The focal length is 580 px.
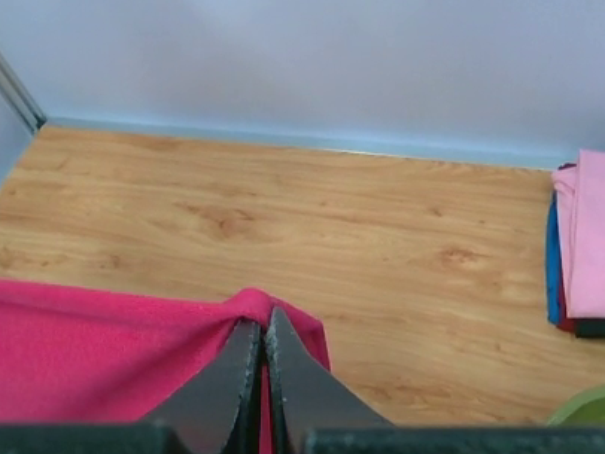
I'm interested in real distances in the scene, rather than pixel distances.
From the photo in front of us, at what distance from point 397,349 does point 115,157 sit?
21.89 inches

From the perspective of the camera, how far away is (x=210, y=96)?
87.2 cm

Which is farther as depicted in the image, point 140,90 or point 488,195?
point 140,90

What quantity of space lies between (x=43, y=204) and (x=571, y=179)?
0.749 m

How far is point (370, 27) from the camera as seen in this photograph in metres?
0.700

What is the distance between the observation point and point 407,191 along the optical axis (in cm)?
77.9

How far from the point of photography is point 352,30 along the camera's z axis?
71.1cm

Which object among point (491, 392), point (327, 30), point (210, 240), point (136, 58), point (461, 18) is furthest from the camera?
point (136, 58)

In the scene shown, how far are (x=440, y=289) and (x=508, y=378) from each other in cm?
12.6

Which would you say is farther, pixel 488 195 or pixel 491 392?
pixel 488 195

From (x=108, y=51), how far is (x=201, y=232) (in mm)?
319

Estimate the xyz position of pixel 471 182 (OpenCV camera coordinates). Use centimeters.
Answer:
(22.0, -5.8, 76.9)

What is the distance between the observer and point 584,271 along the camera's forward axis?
607 mm

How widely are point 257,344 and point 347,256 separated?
0.616 meters

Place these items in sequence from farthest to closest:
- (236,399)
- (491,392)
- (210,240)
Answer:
(210,240) → (491,392) → (236,399)

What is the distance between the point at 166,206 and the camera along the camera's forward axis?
0.842 m

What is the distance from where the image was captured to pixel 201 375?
0.100 meters

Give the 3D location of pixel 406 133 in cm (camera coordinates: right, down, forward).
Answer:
(14.3, -13.0, 81.7)

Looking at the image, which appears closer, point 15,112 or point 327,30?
point 327,30

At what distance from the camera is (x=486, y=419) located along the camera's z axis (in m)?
0.587

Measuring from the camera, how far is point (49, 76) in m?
0.948

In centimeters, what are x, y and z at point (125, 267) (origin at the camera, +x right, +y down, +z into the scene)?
(-24.5, 5.6, 78.7)

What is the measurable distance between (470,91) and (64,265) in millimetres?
597
